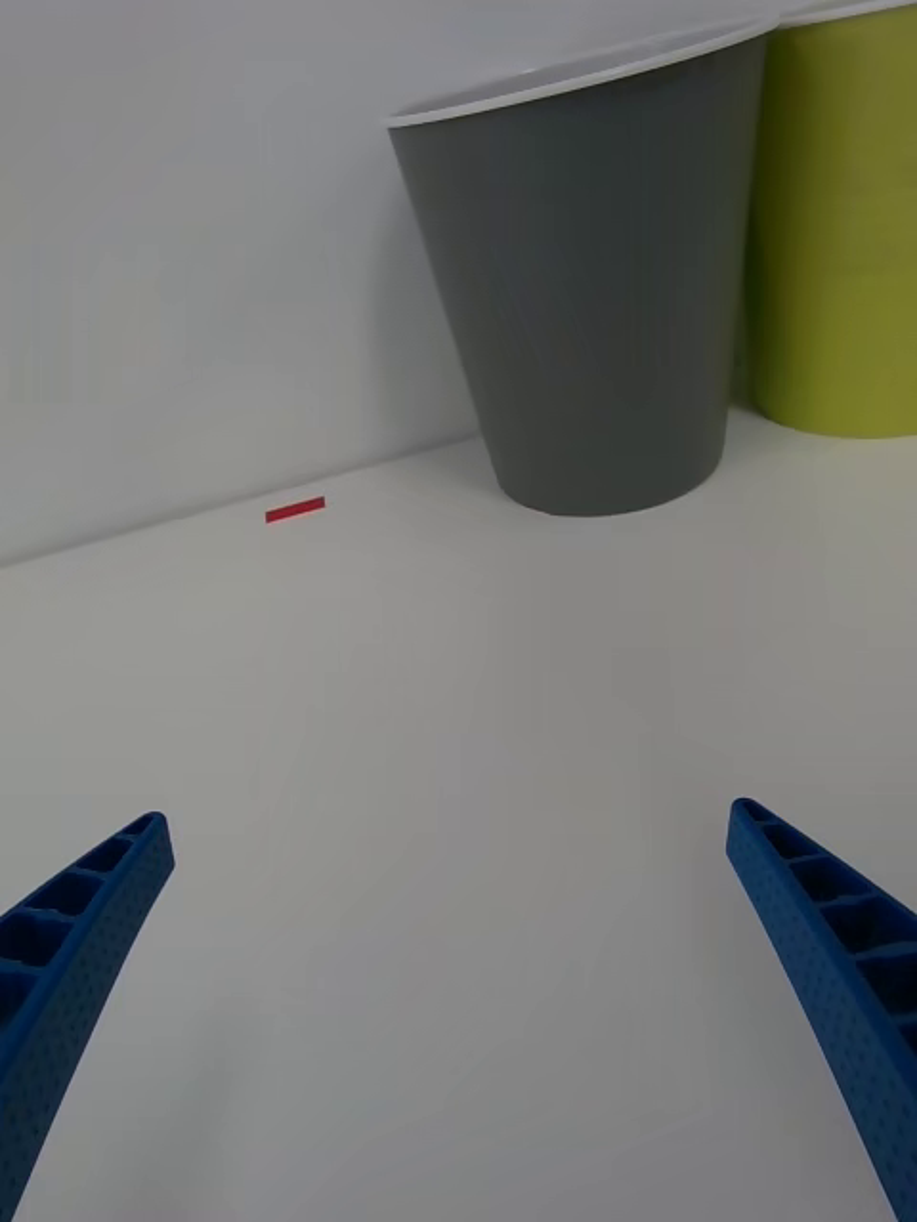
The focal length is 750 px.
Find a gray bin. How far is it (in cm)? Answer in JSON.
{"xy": [595, 289], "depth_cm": 38.0}
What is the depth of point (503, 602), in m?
0.417
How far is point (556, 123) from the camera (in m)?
0.326
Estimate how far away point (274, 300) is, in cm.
51.6
